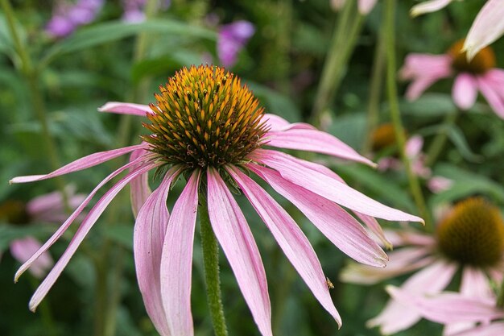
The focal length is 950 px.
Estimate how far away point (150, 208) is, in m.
0.255
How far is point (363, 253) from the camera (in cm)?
24.8
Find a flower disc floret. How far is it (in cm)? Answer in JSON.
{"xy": [205, 118], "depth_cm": 28.1}
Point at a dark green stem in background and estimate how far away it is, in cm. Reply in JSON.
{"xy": [440, 138], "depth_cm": 47.2}
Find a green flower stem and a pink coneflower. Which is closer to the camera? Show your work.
Green flower stem: at (376, 90), depth: about 43.5 cm
Pink coneflower: at (439, 260), depth: about 38.8 cm
Depths: 38.8 < 43.5
Closer: pink coneflower
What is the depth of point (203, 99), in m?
0.282
